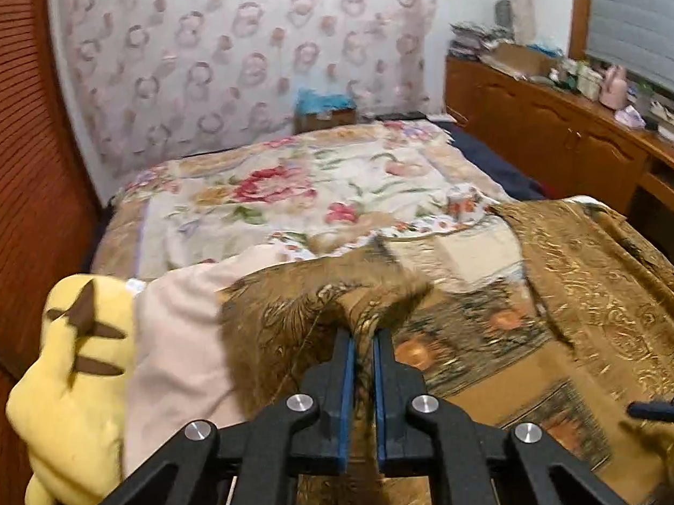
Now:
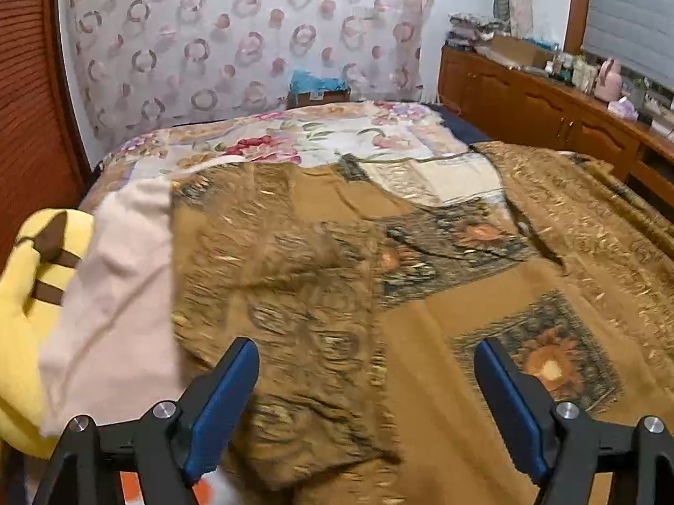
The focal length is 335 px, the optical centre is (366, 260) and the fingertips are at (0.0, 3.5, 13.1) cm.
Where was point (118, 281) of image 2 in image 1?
[182, 398]
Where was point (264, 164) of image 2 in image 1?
[302, 260]
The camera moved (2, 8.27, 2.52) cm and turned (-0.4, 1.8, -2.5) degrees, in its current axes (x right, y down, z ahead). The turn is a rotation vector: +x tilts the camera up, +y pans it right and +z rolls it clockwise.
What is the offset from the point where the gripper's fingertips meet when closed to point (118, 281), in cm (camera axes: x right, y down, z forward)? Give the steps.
Match in image 1: (182, 398)
Lens distortion: too large to triangulate
Estimated depth ~ 17.9 cm
Right of the camera ~ -16.7 cm
Down from the camera ~ 1.4 cm
Offset = (right, down, depth) - fingertips = (-16.7, 1.4, 17.9) - (0.0, 3.5, 13.1) = (-16.7, -2.1, 4.8) cm
If I closed now, would that point be between the fingertips? no
